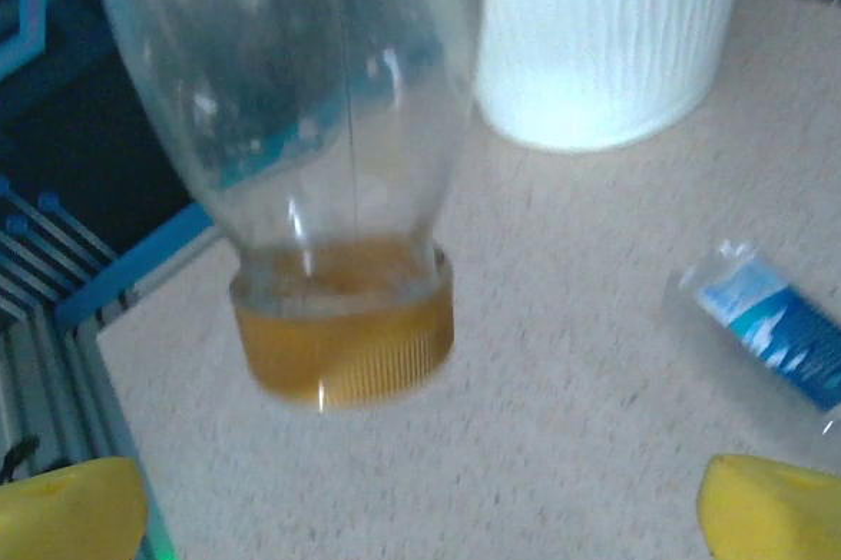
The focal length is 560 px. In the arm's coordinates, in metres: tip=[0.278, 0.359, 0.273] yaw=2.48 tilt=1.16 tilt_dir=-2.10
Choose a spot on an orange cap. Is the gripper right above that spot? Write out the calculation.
Orange cap: at (345, 344)
Where the gripper would land: below the picture
Offset right in the picture ~ -0.006 m
Offset up in the picture ~ 0.018 m
Picture right, in the arm's axes = (cos(yaw), sin(yaw)) = (cos(2.48), sin(2.48)) = (-0.789, 0.614)
Picture up, in the arm's axes = (-sin(yaw), cos(yaw)) = (-0.614, -0.789)
Move = offset right * picture right + offset up * picture up = -0.006 * (-0.789, 0.614) + 0.018 * (-0.614, -0.789) = (-0.006, -0.018) m
New position = tip + move = (0.278, 0.359) + (-0.006, -0.018) = (0.272, 0.341) m
Length of the move = sqrt((-0.006)**2 + (-0.018)**2) = 0.019 m
Lined up (within 0.02 m)? 0.019 < 0.02, so yes
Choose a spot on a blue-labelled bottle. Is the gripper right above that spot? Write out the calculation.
Blue-labelled bottle: at (782, 344)
Where the gripper would land: below the picture
Offset right in the picture ~ 0.136 m
Offset up in the picture ~ 0.122 m
Picture right, in the arm's axes = (cos(yaw), sin(yaw)) = (cos(2.48), sin(2.48)) = (-0.789, 0.614)
Picture up, in the arm's axes = (-sin(yaw), cos(yaw)) = (-0.614, -0.789)
Move = offset right * picture right + offset up * picture up = 0.136 * (-0.789, 0.614) + 0.122 * (-0.614, -0.789) = (-0.182, -0.013) m
New position = tip + move = (0.278, 0.359) + (-0.182, -0.013) = (0.096, 0.346) m
Length of the move = sqrt((-0.182)**2 + (-0.013)**2) = 0.182 m
Lined up (within 0.02 m)? 0.182 >= 0.02, so no
